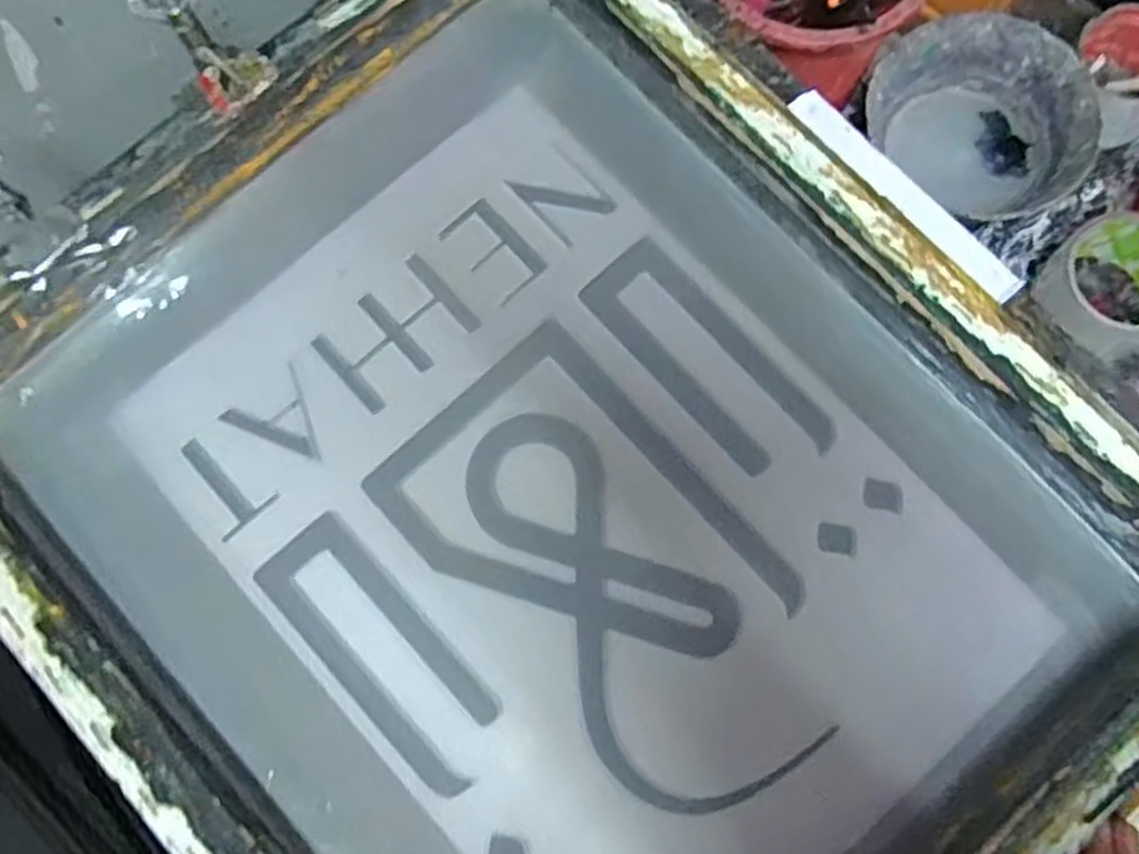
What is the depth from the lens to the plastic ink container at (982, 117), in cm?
56.6
